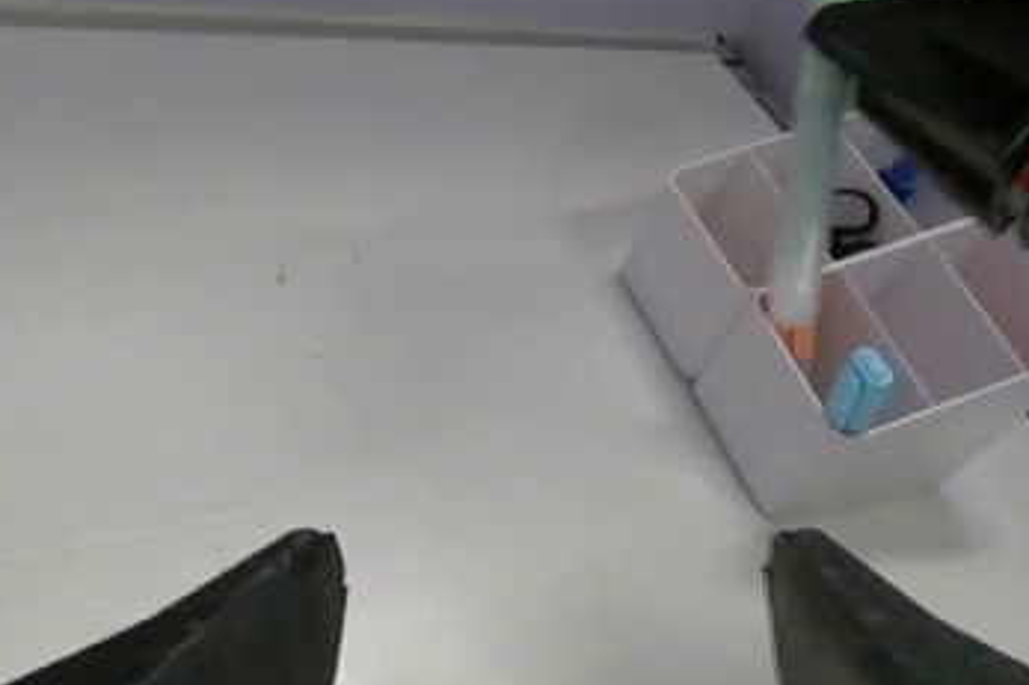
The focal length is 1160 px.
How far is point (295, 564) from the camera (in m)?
0.128
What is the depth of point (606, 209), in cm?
71.3
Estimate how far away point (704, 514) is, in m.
0.576
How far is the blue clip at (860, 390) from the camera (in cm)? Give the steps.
Physical size ≈ 3.9 cm
Endpoints: (840, 428), (880, 355)
Size in pixels = √((880 - 840)² + (428 - 355)²) = 83 px
Distance from the camera = focal length × physical size / size in pixels = 1160 × 3.9 / 83 = 54.5 cm
